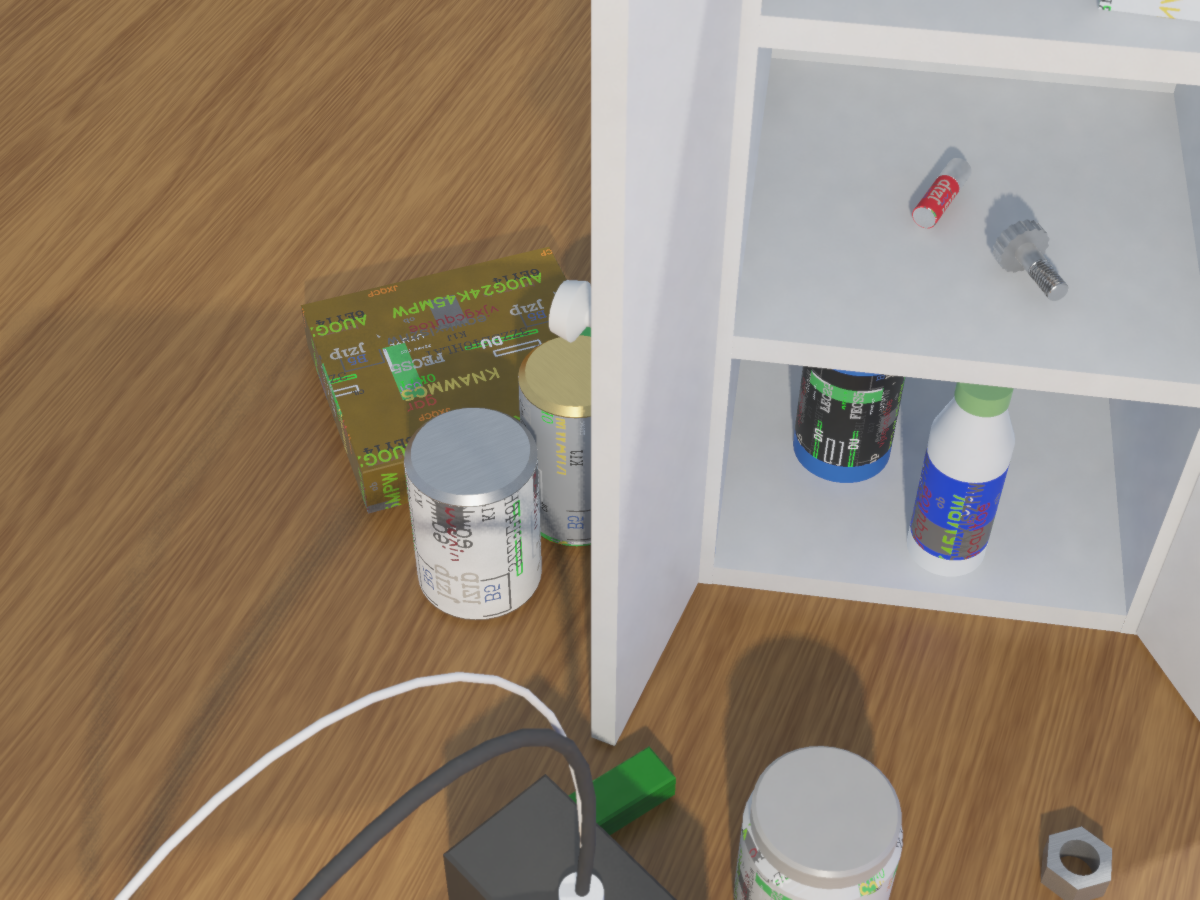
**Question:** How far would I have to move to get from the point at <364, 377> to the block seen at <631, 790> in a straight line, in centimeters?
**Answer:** approx 33.4 cm

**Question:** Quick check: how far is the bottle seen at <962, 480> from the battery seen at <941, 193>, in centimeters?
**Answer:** Straight line: 15.8 cm.

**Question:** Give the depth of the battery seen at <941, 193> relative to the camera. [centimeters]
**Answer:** Maybe 90.8 cm.

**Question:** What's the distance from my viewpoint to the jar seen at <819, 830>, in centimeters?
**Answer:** About 78.1 cm.

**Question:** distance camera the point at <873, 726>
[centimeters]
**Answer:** It's 93.3 cm away.

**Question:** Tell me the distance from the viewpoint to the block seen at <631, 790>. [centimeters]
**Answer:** The camera is 88.2 cm from the block seen at <631, 790>.

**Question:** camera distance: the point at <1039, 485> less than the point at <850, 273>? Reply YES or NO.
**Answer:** NO

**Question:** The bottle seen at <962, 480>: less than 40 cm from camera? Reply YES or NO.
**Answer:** NO

